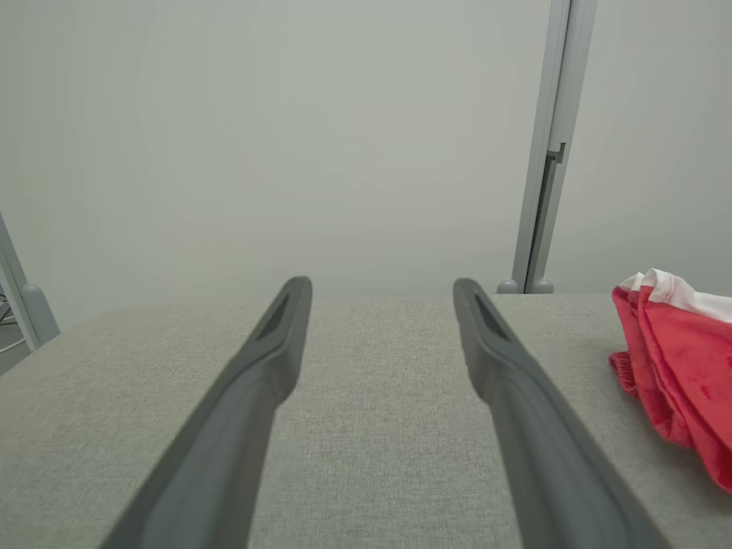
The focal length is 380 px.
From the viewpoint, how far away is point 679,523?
188 mm

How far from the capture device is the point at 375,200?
683mm

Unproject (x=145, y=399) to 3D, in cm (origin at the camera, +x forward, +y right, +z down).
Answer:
(30.7, -17.4, 9.8)

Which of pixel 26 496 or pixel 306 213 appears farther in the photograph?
pixel 306 213

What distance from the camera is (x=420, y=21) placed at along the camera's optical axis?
0.55m

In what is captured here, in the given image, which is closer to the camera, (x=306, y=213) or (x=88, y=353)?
(x=88, y=353)

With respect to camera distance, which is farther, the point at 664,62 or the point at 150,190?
the point at 150,190

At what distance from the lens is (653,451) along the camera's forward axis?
0.742 ft

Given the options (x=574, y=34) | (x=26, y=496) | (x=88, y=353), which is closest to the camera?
(x=26, y=496)

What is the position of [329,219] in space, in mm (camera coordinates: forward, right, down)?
(706, -67, -104)

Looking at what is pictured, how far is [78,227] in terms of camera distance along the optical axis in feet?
2.47

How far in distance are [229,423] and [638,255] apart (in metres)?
0.84

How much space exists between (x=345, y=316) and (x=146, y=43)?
0.56 meters

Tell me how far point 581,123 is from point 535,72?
4.69 inches

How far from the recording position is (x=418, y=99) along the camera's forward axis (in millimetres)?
602

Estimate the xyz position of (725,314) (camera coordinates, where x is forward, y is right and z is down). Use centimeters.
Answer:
(24.5, 25.8, 2.9)

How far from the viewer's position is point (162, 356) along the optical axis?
360 mm

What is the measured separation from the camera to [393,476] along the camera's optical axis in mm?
228

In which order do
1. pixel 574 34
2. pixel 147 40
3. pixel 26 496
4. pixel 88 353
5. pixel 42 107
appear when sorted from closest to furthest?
pixel 26 496 < pixel 88 353 < pixel 574 34 < pixel 147 40 < pixel 42 107

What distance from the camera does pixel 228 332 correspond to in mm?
396

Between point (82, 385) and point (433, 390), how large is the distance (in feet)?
0.97

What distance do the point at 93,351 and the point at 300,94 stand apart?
0.47 m

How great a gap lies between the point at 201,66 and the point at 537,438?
2.362 feet
